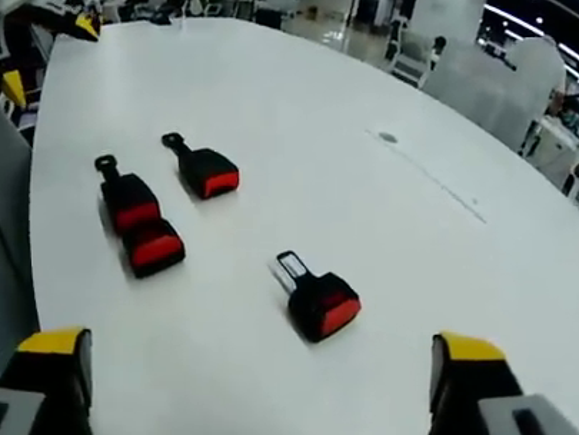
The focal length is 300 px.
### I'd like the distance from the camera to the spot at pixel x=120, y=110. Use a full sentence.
Seen from the camera, the spot at pixel x=120, y=110 lies at a depth of 17.8 inches.

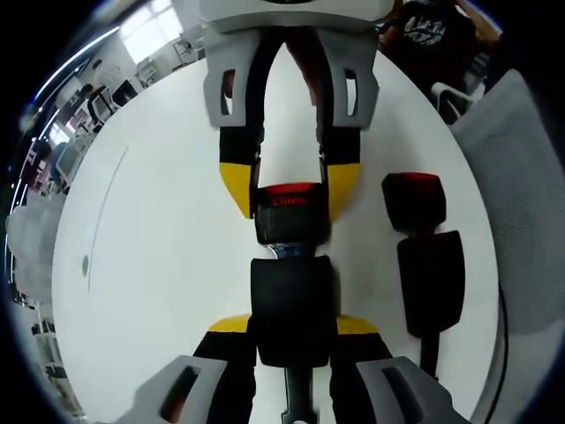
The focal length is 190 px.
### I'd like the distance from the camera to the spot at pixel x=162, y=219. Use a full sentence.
Seen from the camera, the spot at pixel x=162, y=219 lies at a depth of 6.7 inches.

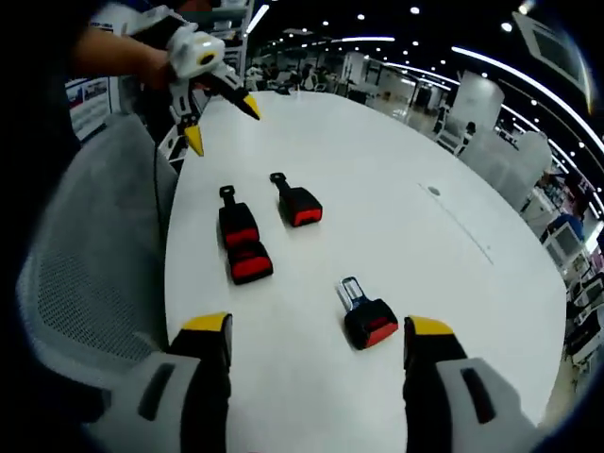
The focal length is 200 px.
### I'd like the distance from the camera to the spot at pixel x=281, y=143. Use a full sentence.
Seen from the camera, the spot at pixel x=281, y=143 lies at a depth of 20.7 inches.

